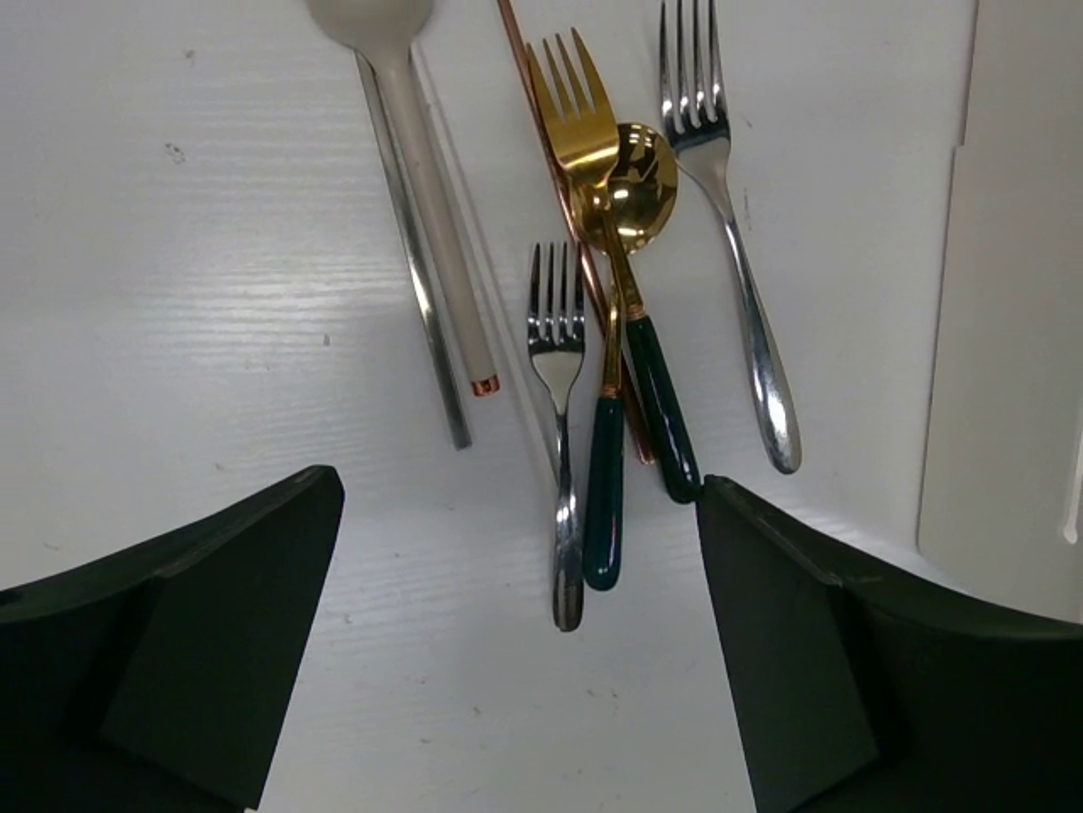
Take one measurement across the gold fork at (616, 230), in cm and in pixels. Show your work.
True size ≈ 16.2 cm
Opposite edges: (567, 85), (698, 473)
Size in the image = √((698 − 567)² + (473 − 85)²) = 410 px
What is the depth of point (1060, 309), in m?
0.223
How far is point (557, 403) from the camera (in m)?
0.269
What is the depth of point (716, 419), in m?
0.284
